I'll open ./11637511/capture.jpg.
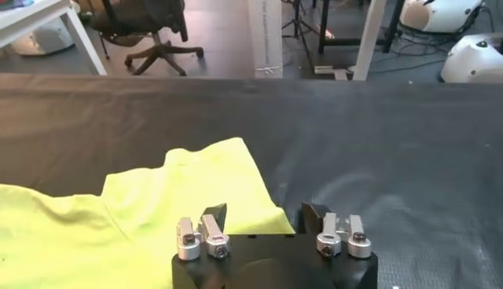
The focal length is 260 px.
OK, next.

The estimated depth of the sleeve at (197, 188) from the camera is 0.257 m.
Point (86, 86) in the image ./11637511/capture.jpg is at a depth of 0.407 m.
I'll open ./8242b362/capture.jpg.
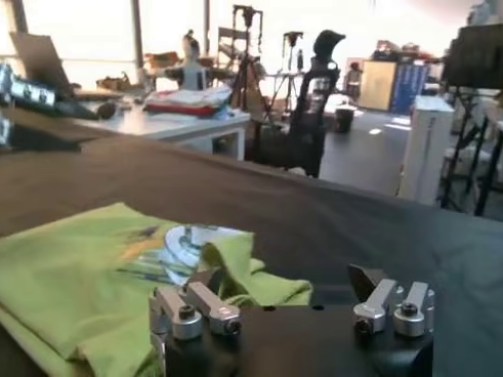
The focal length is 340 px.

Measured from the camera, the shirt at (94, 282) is 0.301 m away.
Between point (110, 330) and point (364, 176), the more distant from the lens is point (364, 176).
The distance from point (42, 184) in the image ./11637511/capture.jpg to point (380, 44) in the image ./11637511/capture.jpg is 2.290 m.
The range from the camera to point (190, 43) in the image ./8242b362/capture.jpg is 2.977 m.
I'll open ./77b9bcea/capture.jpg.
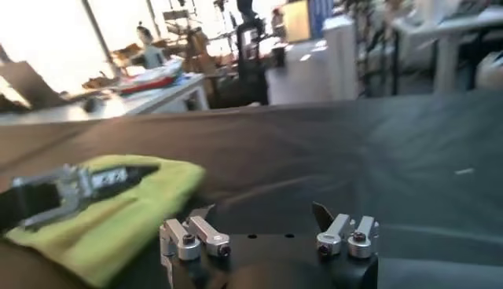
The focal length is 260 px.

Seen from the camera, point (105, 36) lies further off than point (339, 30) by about 2.930 m.
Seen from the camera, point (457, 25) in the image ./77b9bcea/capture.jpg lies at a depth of 1.014 m.
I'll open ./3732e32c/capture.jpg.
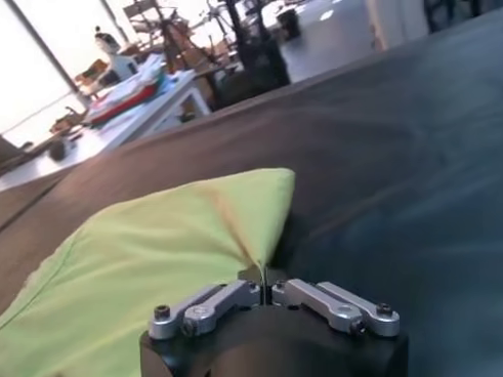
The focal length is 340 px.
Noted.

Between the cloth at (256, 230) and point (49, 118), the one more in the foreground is the cloth at (256, 230).
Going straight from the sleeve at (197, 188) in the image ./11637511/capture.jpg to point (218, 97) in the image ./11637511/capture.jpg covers 0.151 m.
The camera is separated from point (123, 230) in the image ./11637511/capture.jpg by 0.228 m.
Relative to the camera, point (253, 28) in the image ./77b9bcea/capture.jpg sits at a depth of 1.905 m.
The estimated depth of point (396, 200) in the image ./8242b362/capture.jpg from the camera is 0.567 m.
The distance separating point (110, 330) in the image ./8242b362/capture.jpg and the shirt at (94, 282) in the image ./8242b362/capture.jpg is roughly 0.057 m.
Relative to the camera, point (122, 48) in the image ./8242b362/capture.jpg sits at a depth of 4.090 m.
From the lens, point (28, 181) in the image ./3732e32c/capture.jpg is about 0.953 m away.
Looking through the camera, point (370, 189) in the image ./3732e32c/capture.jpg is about 0.258 m away.
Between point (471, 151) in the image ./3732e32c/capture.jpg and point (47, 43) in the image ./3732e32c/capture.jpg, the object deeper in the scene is point (47, 43) in the image ./3732e32c/capture.jpg.
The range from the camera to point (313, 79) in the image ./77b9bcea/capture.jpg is 3.810 m.
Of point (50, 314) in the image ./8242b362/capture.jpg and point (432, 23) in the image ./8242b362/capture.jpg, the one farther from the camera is point (432, 23) in the image ./8242b362/capture.jpg.
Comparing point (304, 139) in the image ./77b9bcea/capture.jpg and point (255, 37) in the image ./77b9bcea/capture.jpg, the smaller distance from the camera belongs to point (304, 139) in the image ./77b9bcea/capture.jpg.
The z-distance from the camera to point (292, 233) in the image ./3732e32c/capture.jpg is 0.259 m.
